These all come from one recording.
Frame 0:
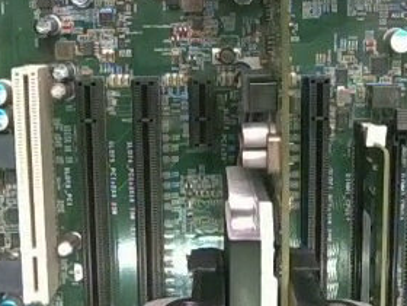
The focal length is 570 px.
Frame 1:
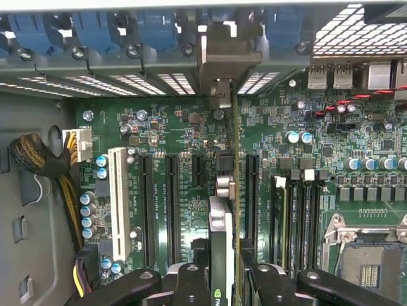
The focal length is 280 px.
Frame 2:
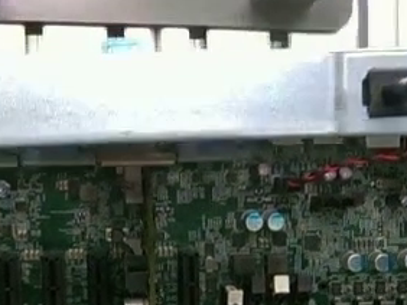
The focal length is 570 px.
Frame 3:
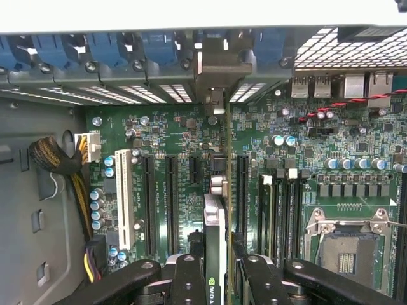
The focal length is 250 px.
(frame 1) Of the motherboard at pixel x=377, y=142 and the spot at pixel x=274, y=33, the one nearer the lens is the spot at pixel x=274, y=33.
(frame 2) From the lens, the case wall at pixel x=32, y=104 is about 4.2 inches away.
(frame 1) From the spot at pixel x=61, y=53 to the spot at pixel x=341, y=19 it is 4.4 inches.
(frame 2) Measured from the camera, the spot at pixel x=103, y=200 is 10.2 inches away.
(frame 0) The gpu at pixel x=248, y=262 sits 5.3 inches from the camera.
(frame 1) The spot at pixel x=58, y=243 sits 8.1 inches from the camera.
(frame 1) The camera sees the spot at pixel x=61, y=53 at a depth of 4.0 inches.
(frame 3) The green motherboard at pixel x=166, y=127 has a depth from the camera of 8.7 inches.
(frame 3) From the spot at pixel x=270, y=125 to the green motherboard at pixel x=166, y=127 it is 3.6 inches.
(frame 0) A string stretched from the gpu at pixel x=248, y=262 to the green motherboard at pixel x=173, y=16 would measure 4.2 inches.
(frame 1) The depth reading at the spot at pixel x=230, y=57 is 4.0 inches.
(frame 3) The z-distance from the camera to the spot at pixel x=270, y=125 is 8.5 inches.
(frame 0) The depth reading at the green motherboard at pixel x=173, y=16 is 8.1 inches.
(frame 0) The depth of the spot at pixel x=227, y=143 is 8.5 inches.
